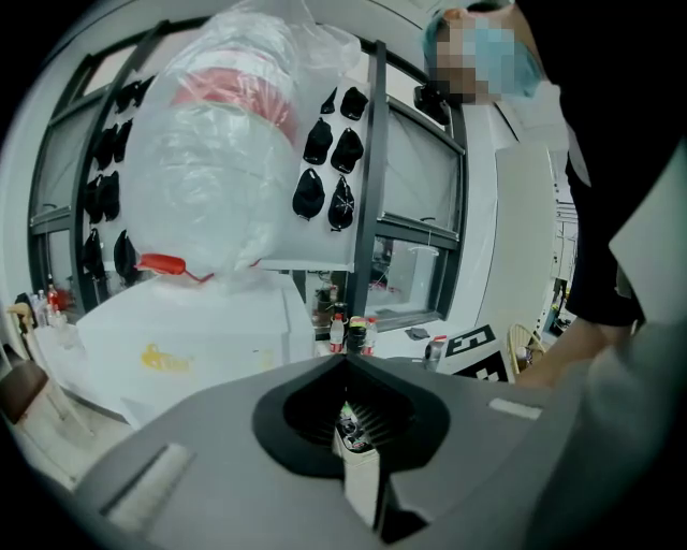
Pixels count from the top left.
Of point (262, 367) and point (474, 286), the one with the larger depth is point (474, 286).
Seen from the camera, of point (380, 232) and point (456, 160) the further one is point (456, 160).
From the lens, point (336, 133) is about 70.0 cm away.
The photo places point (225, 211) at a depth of 13.4 cm.
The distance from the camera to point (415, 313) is 121.2 cm.
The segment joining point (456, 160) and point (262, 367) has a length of 169.9 cm.
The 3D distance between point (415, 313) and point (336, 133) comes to 133.3 cm.
